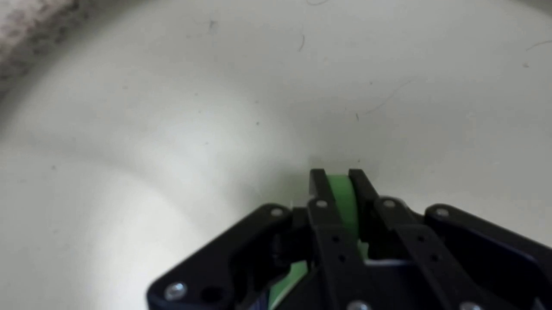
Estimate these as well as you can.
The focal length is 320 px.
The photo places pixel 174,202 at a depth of 164 millimeters.
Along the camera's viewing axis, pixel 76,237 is 154 millimeters out.
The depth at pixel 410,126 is 160 millimeters.
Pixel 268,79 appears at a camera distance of 155 millimeters.
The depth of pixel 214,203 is 167 millimeters.
